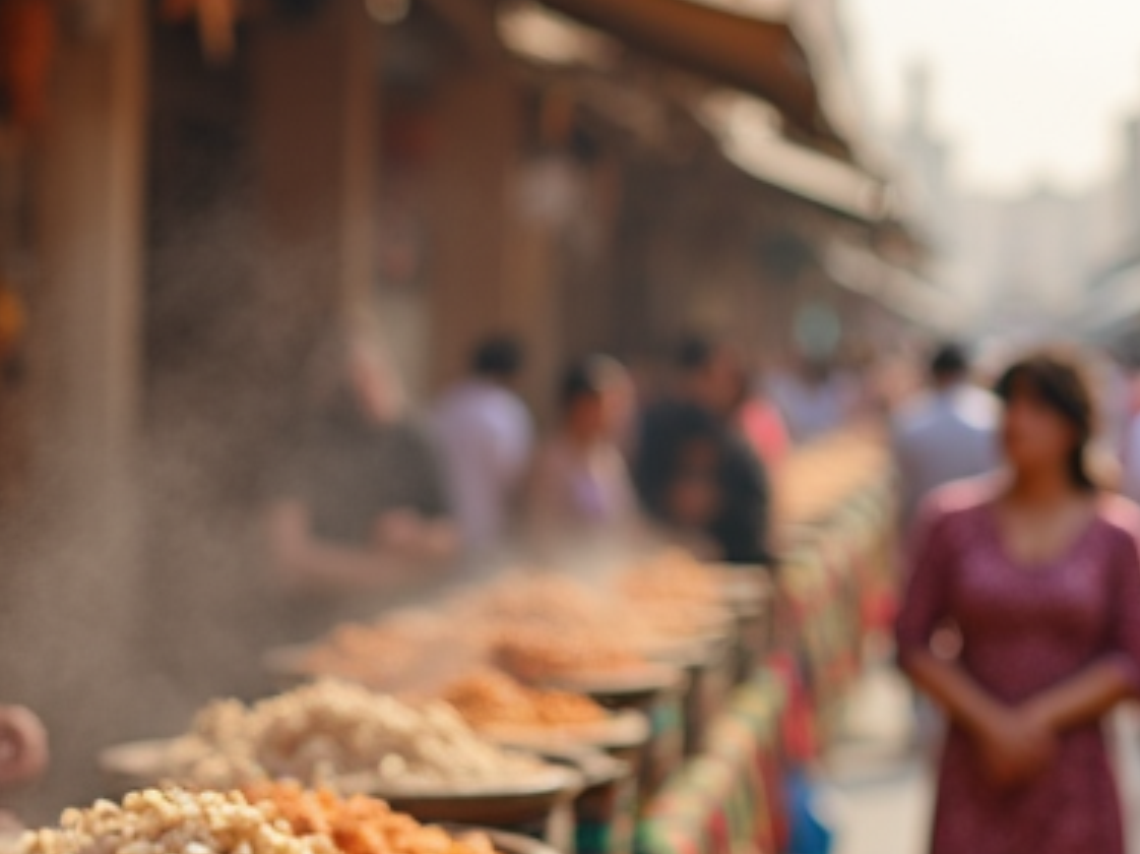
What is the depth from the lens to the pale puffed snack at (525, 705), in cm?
520.3
